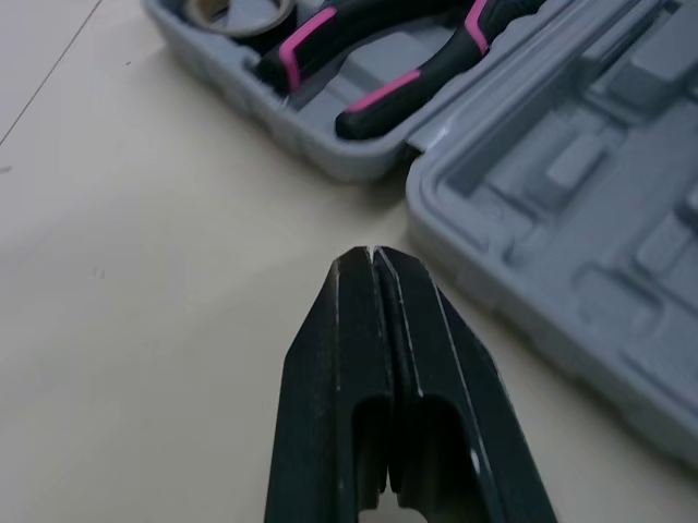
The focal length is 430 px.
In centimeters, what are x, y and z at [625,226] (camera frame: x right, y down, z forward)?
(8.2, -1.0, 12.7)

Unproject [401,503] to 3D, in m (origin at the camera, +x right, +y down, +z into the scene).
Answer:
(0.008, 0.037, 0.065)

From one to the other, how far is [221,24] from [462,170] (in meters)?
0.123

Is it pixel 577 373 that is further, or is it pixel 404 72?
pixel 404 72

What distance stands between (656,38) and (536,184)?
8.3 centimetres

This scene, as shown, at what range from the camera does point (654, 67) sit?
0.151 metres

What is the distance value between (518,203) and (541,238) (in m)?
0.013

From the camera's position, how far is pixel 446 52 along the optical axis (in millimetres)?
146

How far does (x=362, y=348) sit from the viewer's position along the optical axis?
60 mm

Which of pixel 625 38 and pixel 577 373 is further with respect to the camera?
pixel 625 38

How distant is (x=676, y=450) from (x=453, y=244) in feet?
0.231

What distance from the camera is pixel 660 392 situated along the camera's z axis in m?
0.099

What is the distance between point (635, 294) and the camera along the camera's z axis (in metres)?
0.116

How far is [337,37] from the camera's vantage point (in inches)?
6.58

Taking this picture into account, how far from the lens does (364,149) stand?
13.7cm

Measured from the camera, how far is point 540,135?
0.144 meters

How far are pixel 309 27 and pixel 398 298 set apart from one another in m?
0.134

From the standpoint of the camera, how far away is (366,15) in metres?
0.170

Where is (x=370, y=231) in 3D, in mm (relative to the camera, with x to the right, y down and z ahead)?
(6, -9, 133)
